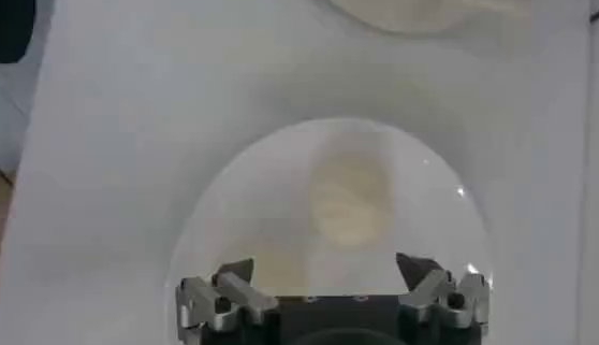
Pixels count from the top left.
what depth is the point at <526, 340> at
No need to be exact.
0.38 m

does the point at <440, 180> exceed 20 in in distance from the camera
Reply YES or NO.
NO

